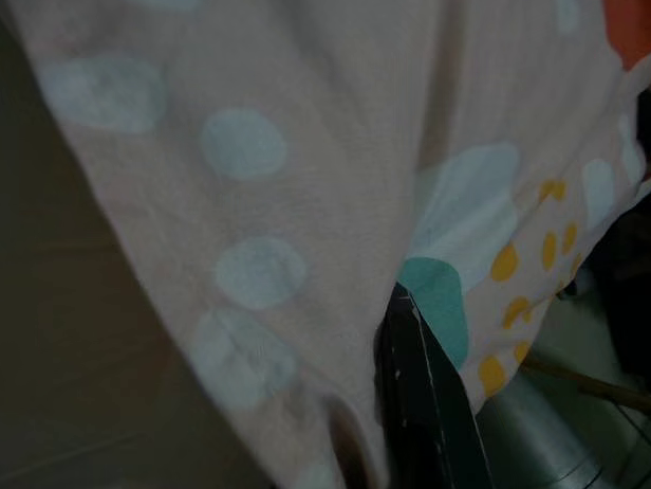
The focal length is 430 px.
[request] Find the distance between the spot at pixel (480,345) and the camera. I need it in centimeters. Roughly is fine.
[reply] ~13 cm
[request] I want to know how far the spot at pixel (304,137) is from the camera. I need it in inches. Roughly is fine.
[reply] ~3 in
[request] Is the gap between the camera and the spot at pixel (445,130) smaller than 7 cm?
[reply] no
